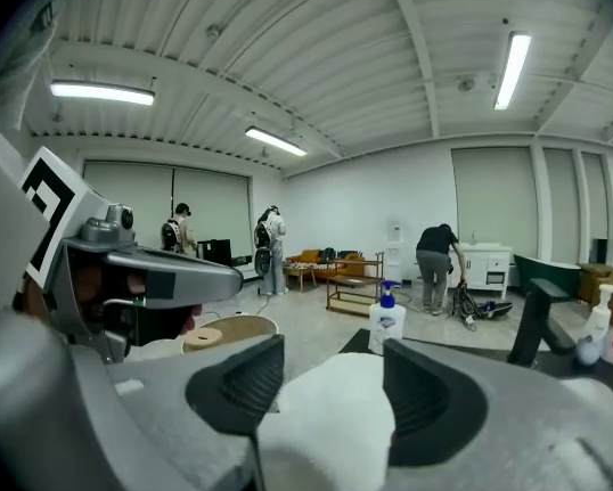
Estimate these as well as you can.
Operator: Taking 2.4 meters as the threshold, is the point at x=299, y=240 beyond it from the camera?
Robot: yes
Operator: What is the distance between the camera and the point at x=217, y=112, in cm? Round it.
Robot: ~206 centimeters
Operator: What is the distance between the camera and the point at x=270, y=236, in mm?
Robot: ~2838 millimeters
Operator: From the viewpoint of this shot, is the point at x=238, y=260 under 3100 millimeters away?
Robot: no
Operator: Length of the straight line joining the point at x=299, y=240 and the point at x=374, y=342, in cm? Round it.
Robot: ~426 centimeters
